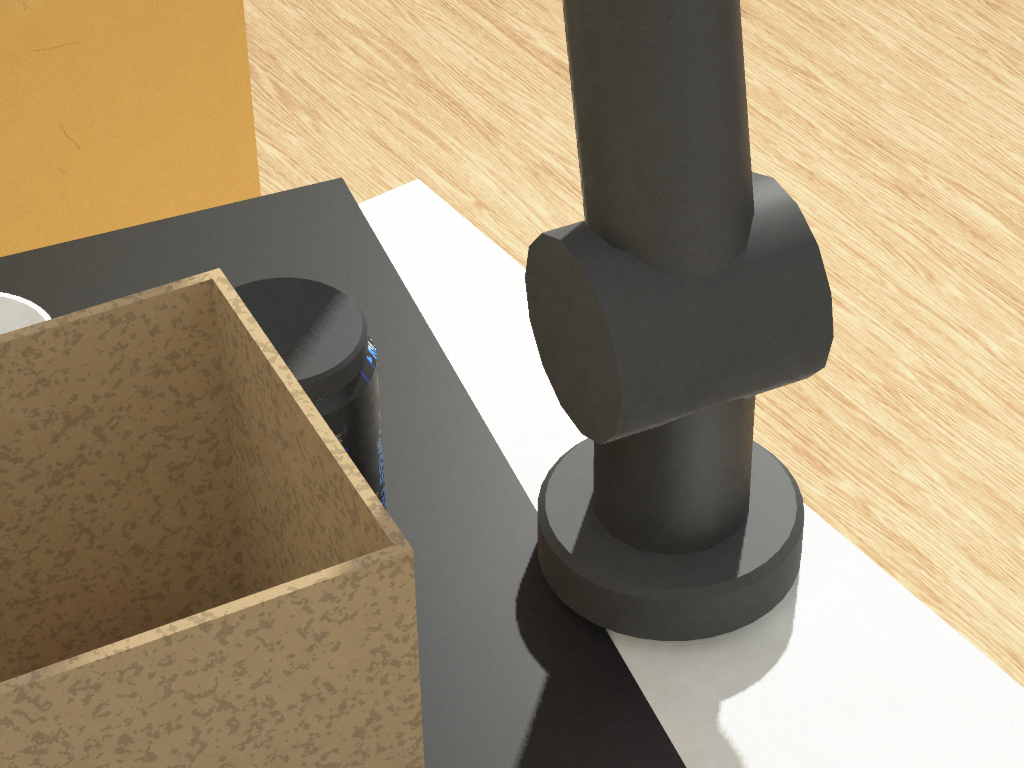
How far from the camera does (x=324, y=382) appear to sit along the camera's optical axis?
1233mm

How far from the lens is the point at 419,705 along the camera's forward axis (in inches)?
42.98

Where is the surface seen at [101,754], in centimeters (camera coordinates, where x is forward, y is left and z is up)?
(102.3, 15.6, -14.1)

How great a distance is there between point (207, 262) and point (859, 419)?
1271 mm

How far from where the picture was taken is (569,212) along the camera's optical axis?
2966mm

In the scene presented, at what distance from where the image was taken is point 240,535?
4.153 feet

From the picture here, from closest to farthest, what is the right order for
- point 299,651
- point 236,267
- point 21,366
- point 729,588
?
point 299,651, point 21,366, point 729,588, point 236,267

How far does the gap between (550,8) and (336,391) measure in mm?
2100

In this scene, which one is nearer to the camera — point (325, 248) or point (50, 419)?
point (50, 419)

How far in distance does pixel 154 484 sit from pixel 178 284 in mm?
107

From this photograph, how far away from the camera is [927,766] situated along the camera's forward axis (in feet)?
4.07

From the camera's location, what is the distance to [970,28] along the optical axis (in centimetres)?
323.9

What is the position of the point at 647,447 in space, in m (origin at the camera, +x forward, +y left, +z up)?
(1.257, -0.063, -0.030)

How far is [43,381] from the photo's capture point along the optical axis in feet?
3.80

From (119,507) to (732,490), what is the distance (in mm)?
291

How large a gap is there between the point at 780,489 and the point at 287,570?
10.57 inches

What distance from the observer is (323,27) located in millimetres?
3261

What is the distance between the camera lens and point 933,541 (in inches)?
100.66

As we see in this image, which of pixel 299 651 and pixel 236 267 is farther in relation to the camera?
pixel 236 267

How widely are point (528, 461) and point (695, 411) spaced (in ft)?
0.61

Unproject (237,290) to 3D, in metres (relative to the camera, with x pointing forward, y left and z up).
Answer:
(1.280, 0.130, 0.044)

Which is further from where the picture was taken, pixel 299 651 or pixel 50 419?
pixel 50 419

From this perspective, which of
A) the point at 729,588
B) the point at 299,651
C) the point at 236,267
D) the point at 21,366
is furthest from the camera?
the point at 236,267
